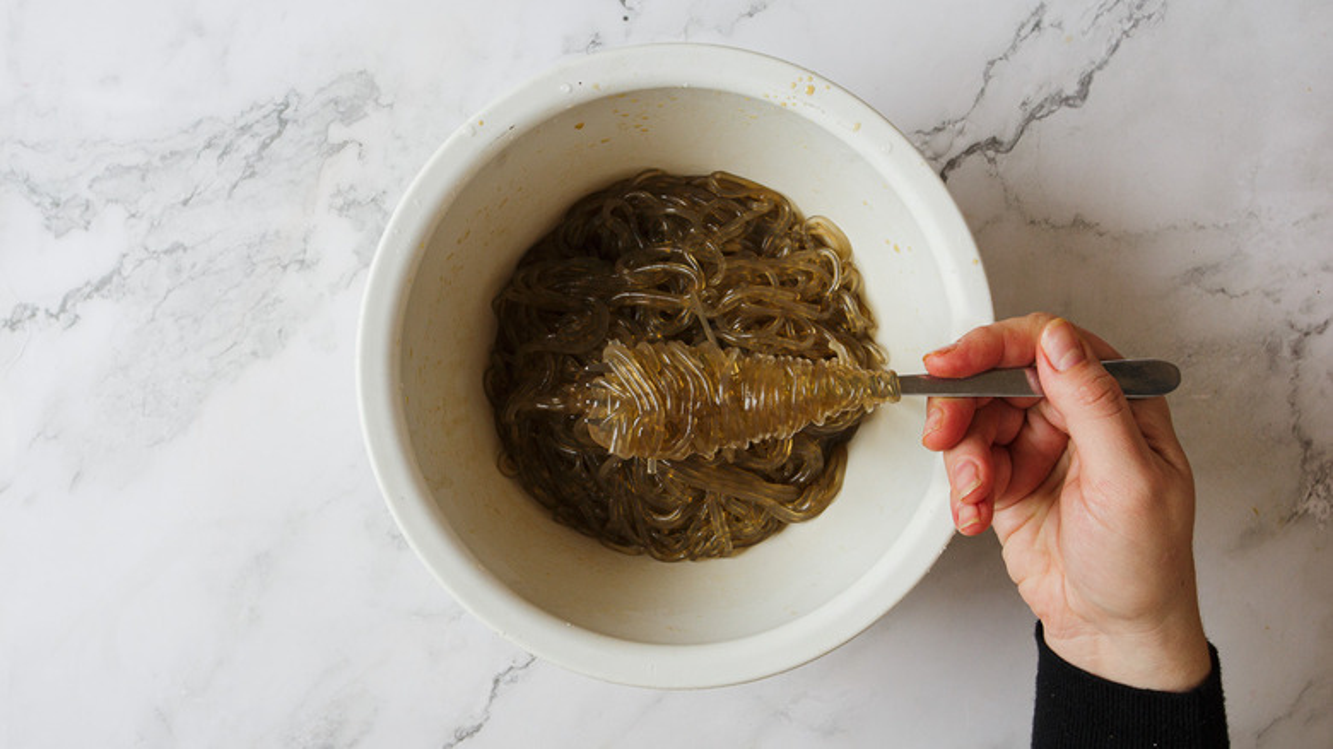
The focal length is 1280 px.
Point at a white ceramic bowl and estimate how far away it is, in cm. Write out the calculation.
Location: (460, 332)
Edges: (629, 681), (681, 45)
Apparent size = sqrt((681 - 629)^2 + (681 - 45)^2) = 638 px
Actual size ≈ 27.0 cm
Distance = focal length * actual size / apparent size = 1280 * 27.0 / 638 = 54.2 cm
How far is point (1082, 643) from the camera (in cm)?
57.0
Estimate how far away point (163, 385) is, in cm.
63.7
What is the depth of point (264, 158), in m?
0.634
